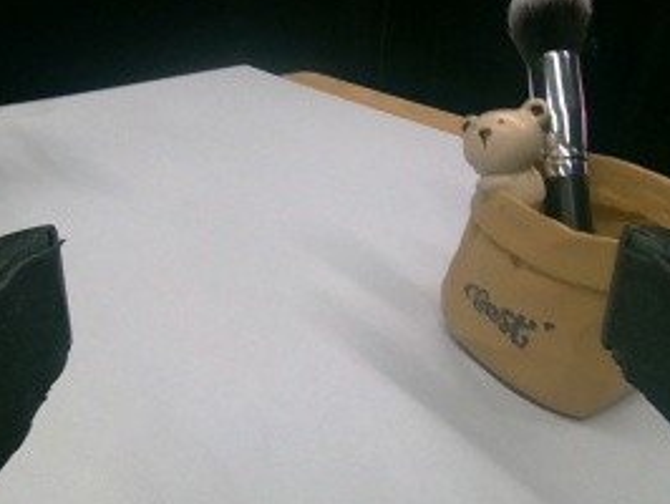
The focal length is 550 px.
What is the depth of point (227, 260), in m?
0.301
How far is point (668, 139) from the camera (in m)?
1.762
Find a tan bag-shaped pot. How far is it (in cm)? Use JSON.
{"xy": [527, 280], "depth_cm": 19.1}
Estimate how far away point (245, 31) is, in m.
1.268
